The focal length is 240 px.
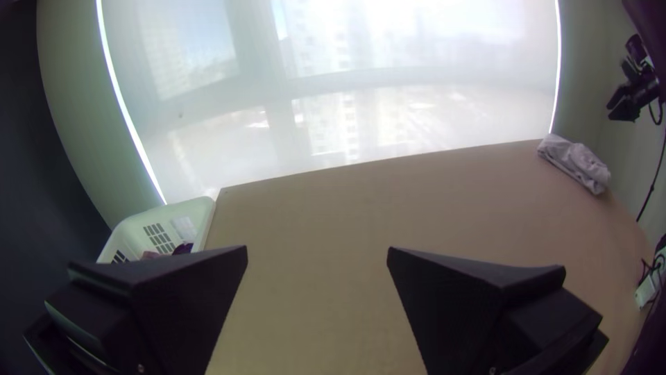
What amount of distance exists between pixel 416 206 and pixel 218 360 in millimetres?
439

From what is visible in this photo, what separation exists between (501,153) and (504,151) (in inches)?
0.89

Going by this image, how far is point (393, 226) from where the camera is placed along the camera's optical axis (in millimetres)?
419

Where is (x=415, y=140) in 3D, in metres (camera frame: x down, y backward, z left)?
(-0.185, -0.797, -0.359)

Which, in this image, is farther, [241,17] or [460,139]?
[460,139]

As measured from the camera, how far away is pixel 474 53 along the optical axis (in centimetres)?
59.7

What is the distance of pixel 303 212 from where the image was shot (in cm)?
49.1

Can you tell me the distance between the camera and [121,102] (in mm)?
622

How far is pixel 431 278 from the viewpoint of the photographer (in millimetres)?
71

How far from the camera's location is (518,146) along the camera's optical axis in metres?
0.562

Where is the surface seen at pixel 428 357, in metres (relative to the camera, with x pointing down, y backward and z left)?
(0.062, -0.066, -0.042)

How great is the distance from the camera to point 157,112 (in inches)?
26.40

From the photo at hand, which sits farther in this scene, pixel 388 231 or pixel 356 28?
pixel 356 28

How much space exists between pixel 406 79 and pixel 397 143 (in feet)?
0.756

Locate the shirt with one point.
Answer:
[576, 162]

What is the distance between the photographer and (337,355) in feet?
0.831

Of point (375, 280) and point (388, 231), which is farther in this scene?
point (388, 231)

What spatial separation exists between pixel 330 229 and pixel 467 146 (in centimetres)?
73.8
